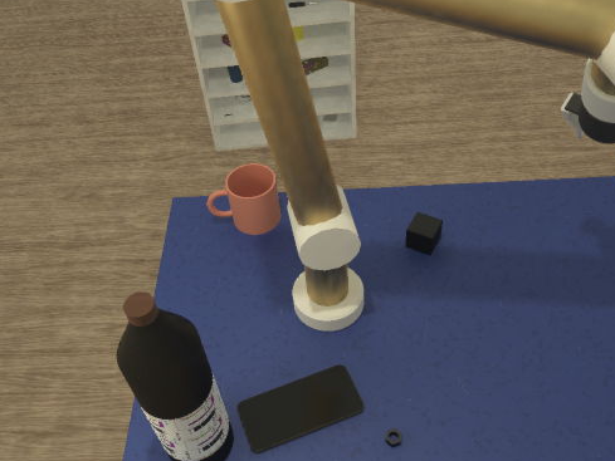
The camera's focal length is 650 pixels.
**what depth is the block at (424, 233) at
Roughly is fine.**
That's 1.01 m.

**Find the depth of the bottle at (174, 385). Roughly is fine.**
0.66 m.

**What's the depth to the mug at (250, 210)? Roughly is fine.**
Around 1.05 m.

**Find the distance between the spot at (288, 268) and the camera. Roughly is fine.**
1.04 m, roughly.

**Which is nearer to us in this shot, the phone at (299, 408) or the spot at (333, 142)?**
I'd say the phone at (299, 408).

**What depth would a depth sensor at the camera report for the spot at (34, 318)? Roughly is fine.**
2.19 m from the camera.

